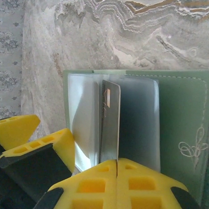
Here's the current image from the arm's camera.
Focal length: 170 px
Input: How far forward until the jaws are level with the thin black rectangular credit card at 111,125? Give it in centimetres.
Output: 1.9 cm
Input: Work out how far left or right the thin black rectangular credit card at 111,125 is from the claw. Give it in centimetres.
Output: 0.3 cm to the left
Input: How far must the fingertips go to be at the small looped ornament at 193,149? Give it in centimetres.
Output: 4.0 cm
Input: Is the gap between the fingertips and the pale sage-green rectangular card holder at 185,116 smaller than 10 cm? (yes/no)
Output: Yes
Input: What vertical correction in the tool frame aligns the tool tip with the thin black rectangular credit card at 111,125? Give it in centimetres.
Output: 1.5 cm up
